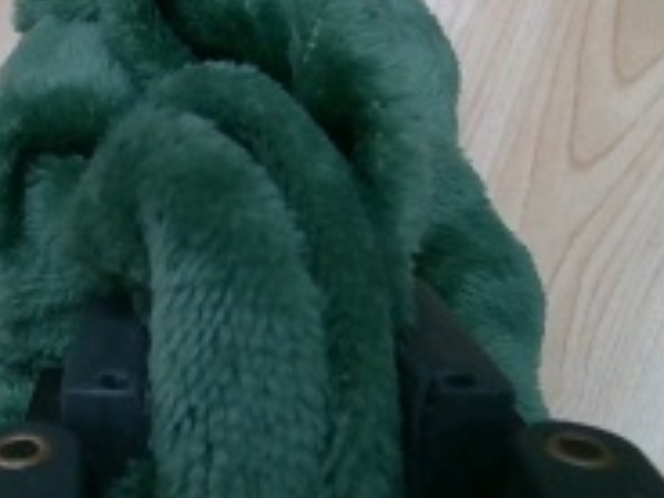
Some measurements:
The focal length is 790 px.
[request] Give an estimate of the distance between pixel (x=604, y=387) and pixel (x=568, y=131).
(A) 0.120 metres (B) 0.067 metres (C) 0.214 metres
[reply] B
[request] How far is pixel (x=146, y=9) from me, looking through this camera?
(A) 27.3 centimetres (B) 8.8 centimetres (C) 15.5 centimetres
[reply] B
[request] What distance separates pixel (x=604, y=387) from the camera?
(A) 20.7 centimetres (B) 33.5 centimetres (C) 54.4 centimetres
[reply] A
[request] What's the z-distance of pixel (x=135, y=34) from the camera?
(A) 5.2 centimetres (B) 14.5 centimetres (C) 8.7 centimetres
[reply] C
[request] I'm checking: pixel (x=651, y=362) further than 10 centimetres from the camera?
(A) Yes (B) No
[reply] A
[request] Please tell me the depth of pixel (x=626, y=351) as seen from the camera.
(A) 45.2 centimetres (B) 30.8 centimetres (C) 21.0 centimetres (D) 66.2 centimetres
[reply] C
